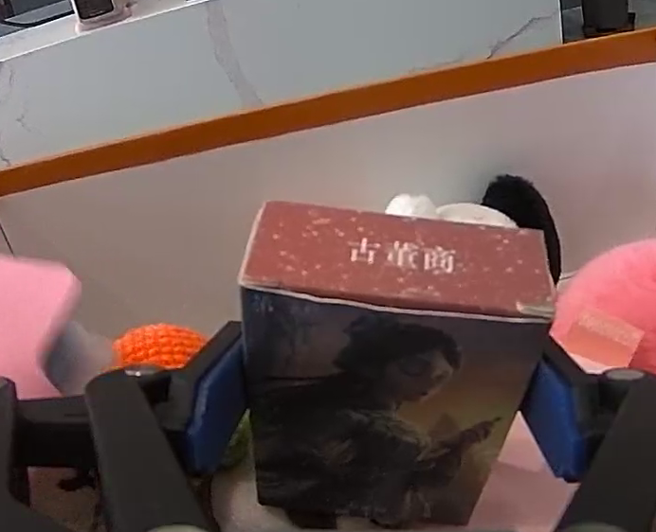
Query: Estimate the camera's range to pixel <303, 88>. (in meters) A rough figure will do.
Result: 1.53 meters or so.
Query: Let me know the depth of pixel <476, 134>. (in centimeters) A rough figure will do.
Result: 28 centimeters.
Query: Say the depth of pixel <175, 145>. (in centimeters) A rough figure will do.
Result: Roughly 27 centimeters from the viewpoint.
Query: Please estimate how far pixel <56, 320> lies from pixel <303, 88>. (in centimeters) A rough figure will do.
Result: Straight line: 143 centimeters.
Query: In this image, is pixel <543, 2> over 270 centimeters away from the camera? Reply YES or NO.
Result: NO
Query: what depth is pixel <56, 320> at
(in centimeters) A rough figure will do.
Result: Estimated at 15 centimeters.
